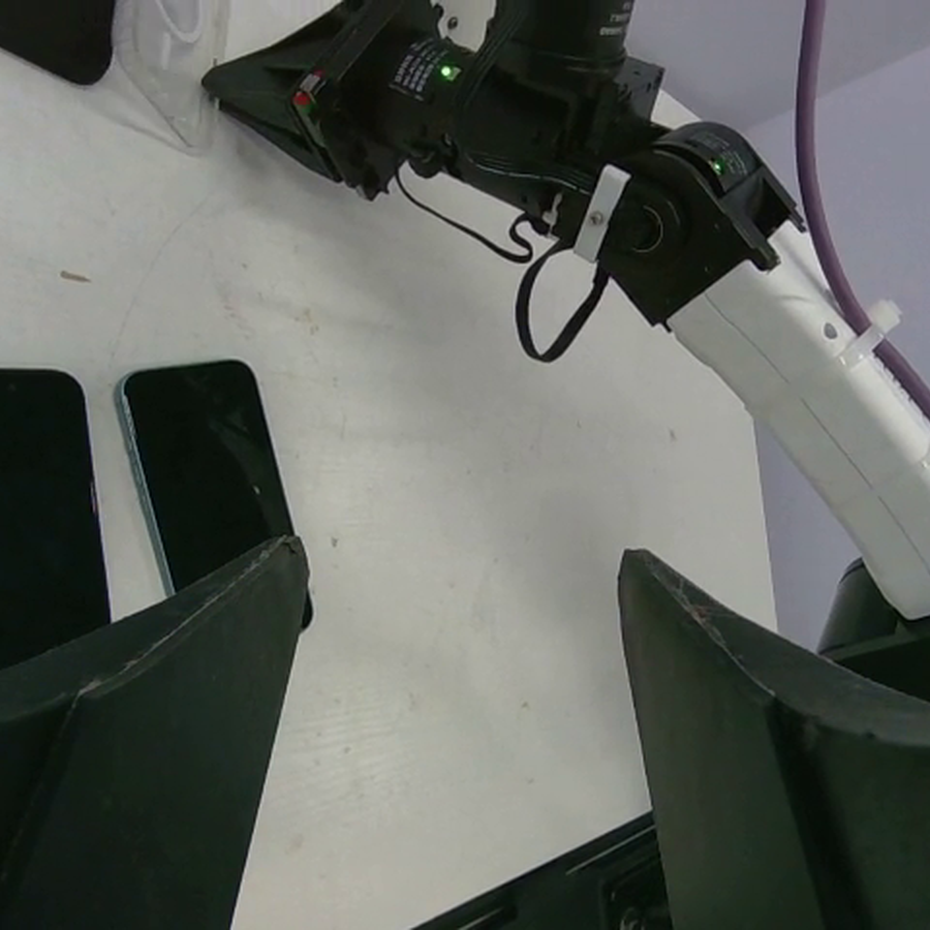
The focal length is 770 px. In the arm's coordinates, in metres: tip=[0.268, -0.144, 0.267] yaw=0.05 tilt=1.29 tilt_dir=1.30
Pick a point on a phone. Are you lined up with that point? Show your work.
Phone: pixel (192, 417)
Spot straight below the gripper: (42, 619)
Offset right in the picture ≈ 0.052 m
Offset up in the picture ≈ 0.102 m
Picture right, in the arm's axes = (cos(yaw), sin(yaw)) = (cos(0.05), sin(0.05)) = (0.999, 0.050)
Picture up, in the arm's axes = (-sin(yaw), cos(yaw)) = (-0.050, 0.999)
Move = offset right × picture right + offset up × picture up = 0.052 × (0.999, 0.050) + 0.102 × (-0.050, 0.999) = (0.047, 0.104) m
New position = tip + move = (0.268, -0.144) + (0.047, 0.104) = (0.315, -0.040) m
Distance to move = √(0.047² + 0.104²) = 0.114 m
Lined up (within 0.02 m)? 0.114 ≥ 0.02, so no
